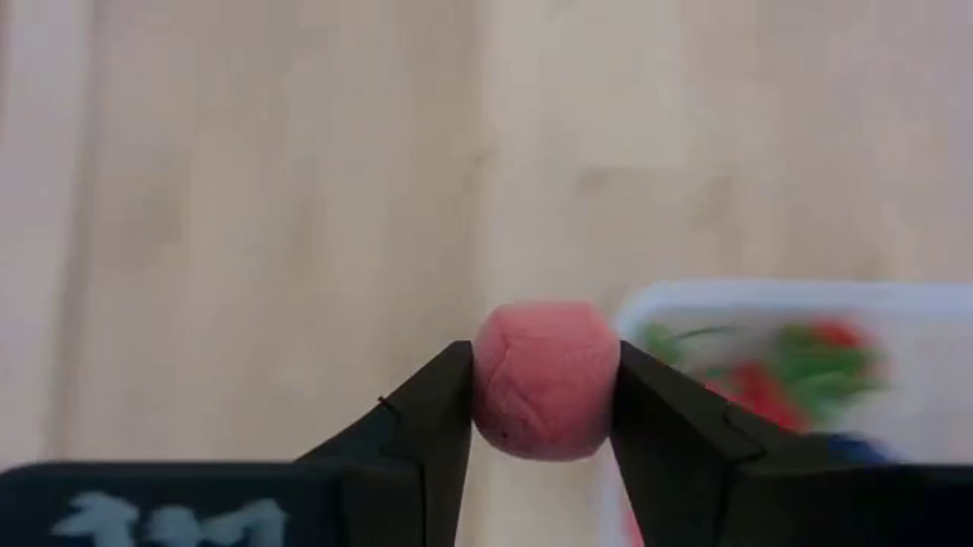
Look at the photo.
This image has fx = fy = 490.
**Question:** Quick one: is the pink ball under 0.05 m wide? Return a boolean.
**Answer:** true

